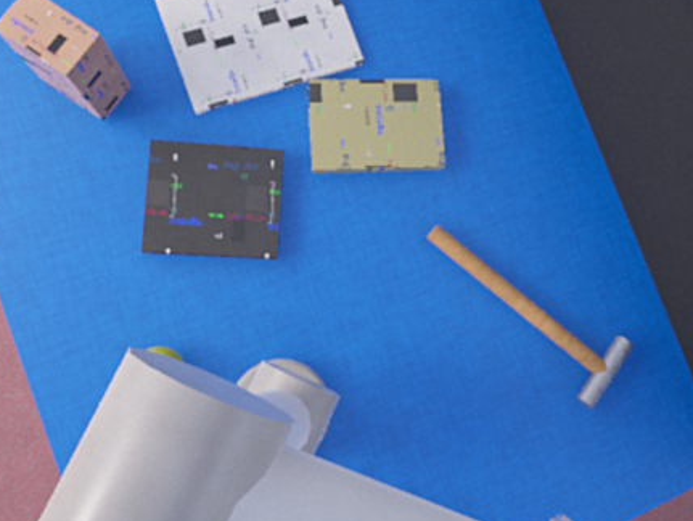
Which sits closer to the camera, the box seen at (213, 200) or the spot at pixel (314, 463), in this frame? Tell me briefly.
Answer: That's the spot at pixel (314, 463).
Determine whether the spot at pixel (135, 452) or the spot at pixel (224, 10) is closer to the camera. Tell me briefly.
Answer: the spot at pixel (135, 452)
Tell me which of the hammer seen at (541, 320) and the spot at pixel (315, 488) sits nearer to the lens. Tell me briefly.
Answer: The spot at pixel (315, 488) is nearer the lens.
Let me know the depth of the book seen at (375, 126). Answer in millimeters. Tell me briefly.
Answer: Around 921 mm.
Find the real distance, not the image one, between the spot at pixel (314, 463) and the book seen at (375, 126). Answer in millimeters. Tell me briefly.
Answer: Roughly 624 mm.
